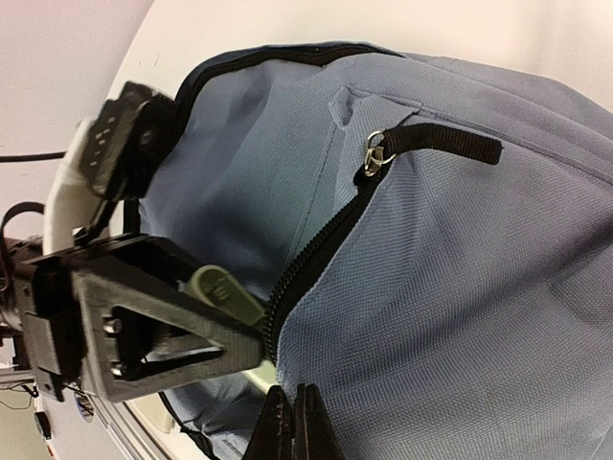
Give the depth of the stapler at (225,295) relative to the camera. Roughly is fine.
14 cm

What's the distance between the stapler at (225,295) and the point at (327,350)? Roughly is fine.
6 cm

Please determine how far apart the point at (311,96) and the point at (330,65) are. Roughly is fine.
2 cm

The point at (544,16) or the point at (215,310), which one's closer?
the point at (215,310)

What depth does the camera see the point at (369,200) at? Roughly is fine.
12 cm

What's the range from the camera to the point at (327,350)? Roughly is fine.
11 cm

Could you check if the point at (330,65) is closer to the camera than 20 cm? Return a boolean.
true

